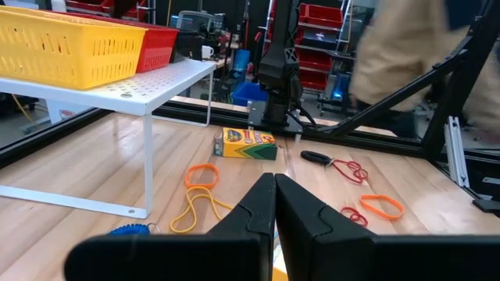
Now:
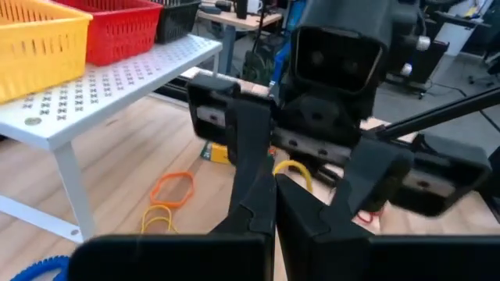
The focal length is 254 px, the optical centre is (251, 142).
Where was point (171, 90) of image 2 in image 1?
[167, 111]
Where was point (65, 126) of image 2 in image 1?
[151, 98]
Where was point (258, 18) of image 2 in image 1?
[211, 62]
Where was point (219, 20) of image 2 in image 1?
hidden
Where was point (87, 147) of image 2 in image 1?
[110, 155]
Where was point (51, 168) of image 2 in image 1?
[85, 172]
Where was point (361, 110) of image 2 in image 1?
moved
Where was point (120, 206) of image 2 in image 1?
[162, 191]
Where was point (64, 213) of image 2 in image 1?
[115, 200]
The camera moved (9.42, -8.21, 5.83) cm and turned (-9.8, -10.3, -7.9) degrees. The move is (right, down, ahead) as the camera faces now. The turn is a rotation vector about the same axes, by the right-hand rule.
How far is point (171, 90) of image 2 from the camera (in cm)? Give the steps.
Match in image 1: (167, 111)
Lens distortion: small
Without the rotation = (167, 111) rotated by (9.8, 10.3, 7.9) degrees = (221, 59)
Shift in x = 221 - 171 = 50 px
Pixels from centre = 221 - 251 = -30 px
Depth = (focal length * move right - pixels from centre * move ahead) / shift = (254 * 9.42 - (-30) * 5.83) / 50 = (2392.68 - (-174.9)) / 50 = 2567.58 / 50 = 51.4 cm
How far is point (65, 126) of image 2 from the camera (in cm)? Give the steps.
Match in image 1: (151, 98)
Lens distortion: small
Without the rotation = (151, 98) rotated by (9.8, 10.3, 7.9) degrees = (207, 45)
Shift in x = 207 - 65 = 142 px
Pixels from centre = 207 - 251 = -44 px
Depth = (focal length * move right - pixels from centre * move ahead) / shift = (254 * 9.42 - (-44) * 5.83) / 142 = (2392.68 - (-256.52)) / 142 = 2649.2 / 142 = 18.7 cm
